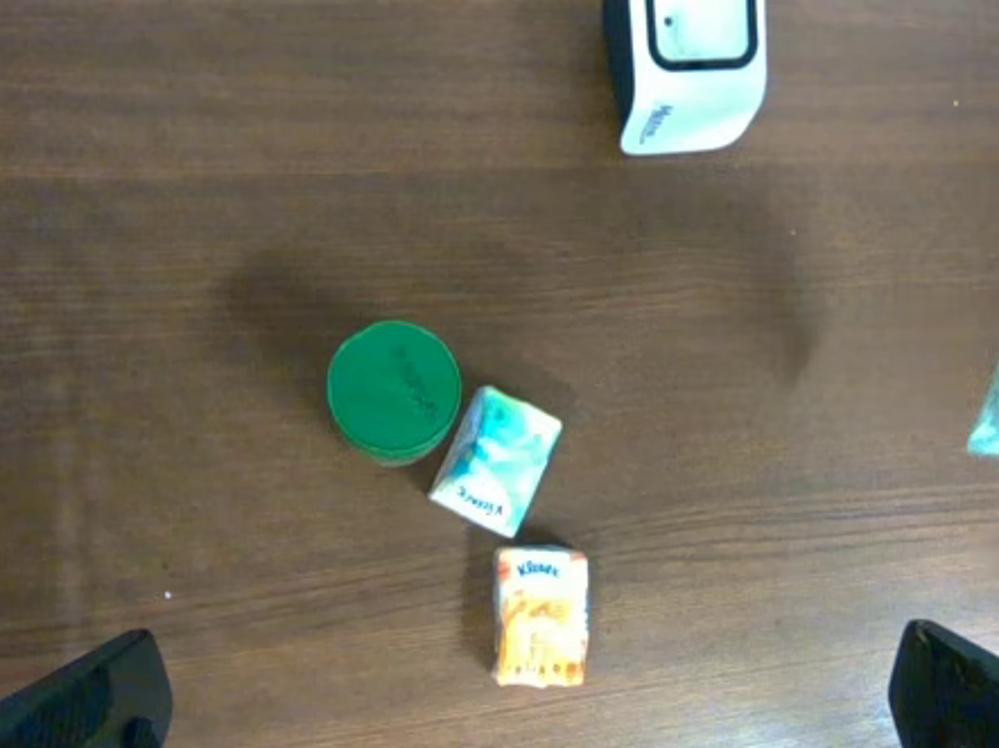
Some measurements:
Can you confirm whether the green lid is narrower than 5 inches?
yes

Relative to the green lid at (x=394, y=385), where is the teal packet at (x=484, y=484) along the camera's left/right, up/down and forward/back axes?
1.6 inches to the right, 2.1 inches down, 2.0 inches forward

